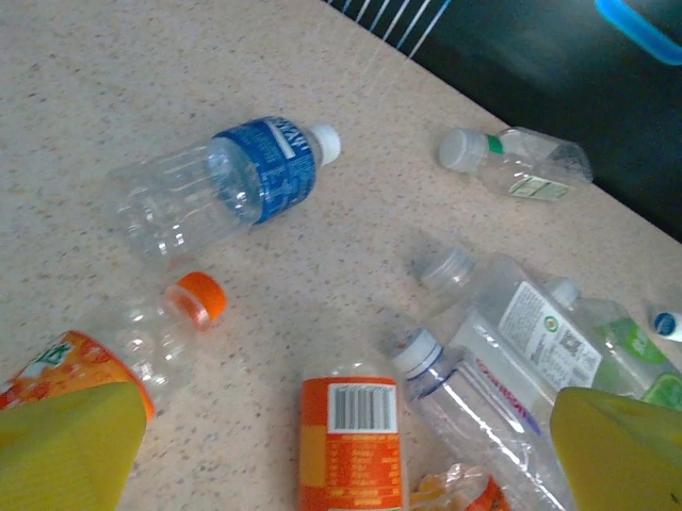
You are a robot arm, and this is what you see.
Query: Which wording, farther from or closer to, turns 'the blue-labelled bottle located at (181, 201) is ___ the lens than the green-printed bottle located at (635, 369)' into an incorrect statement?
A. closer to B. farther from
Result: B
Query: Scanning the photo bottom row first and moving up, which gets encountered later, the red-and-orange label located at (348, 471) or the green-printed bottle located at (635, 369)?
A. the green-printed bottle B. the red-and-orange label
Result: A
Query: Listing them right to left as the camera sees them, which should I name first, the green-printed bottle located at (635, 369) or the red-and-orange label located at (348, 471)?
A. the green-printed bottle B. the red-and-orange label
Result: A
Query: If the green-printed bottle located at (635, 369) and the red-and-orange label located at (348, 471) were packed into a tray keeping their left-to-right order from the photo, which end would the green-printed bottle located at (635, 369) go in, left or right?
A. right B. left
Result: A
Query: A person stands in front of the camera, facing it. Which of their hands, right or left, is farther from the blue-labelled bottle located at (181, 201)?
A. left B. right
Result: A
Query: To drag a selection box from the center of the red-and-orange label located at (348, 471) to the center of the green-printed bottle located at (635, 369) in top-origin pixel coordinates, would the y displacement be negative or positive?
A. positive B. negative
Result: B
